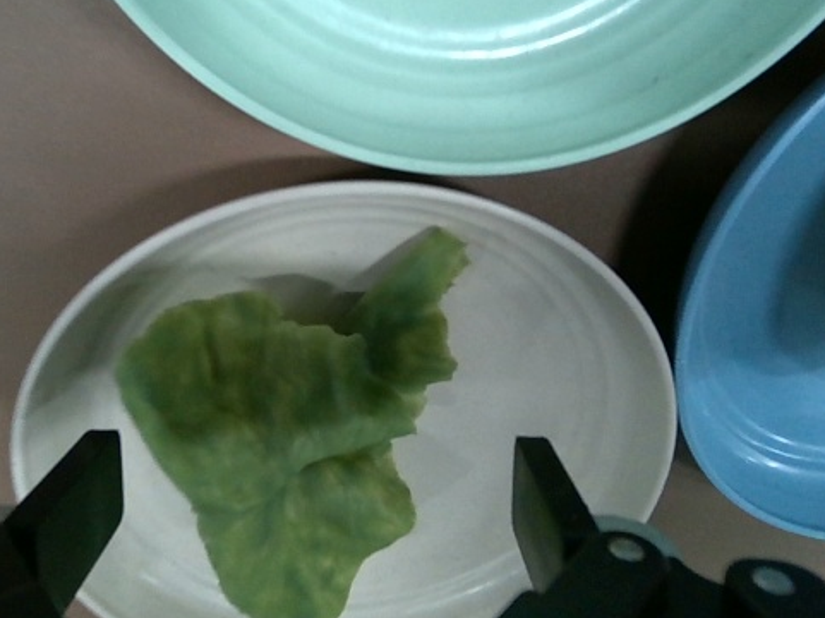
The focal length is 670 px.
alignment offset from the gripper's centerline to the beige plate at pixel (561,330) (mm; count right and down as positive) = 72, -24
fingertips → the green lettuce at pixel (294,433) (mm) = 14
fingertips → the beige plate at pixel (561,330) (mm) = 87
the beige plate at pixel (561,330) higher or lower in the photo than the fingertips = higher
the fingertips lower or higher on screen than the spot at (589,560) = higher
